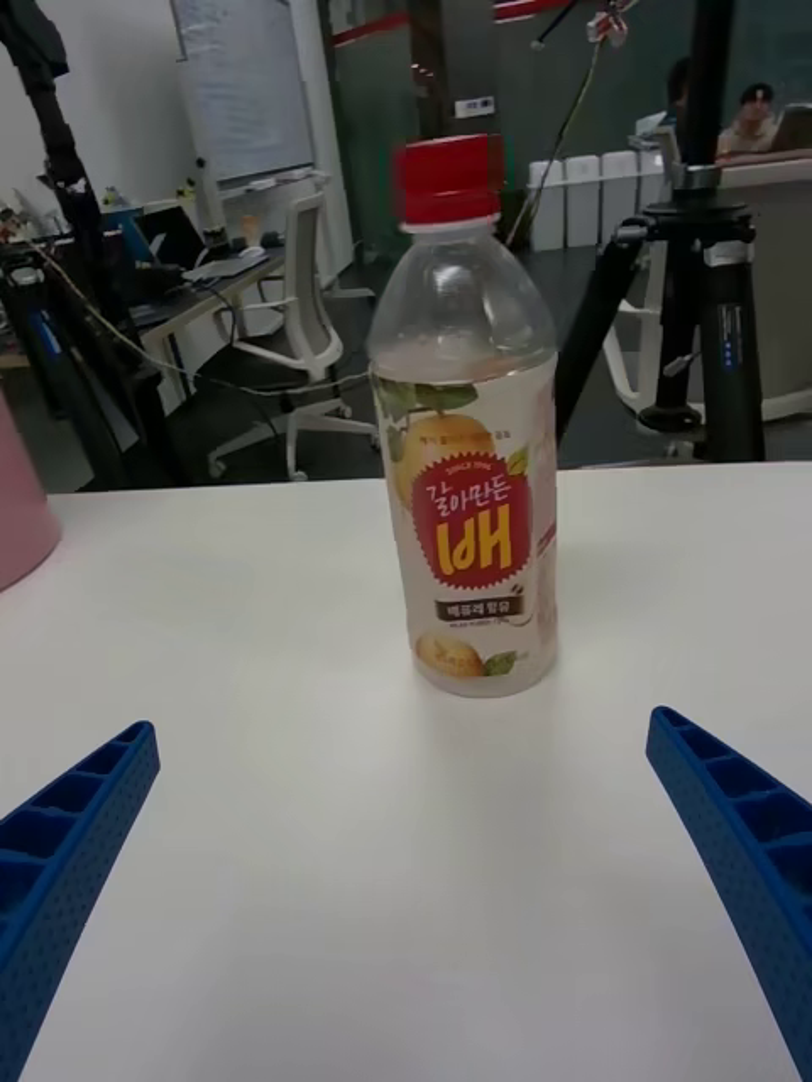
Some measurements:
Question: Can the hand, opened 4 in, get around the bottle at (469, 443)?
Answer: Yes.

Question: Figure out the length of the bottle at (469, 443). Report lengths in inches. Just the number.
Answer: 8.1

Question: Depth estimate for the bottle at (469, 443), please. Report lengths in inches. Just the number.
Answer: 9.0

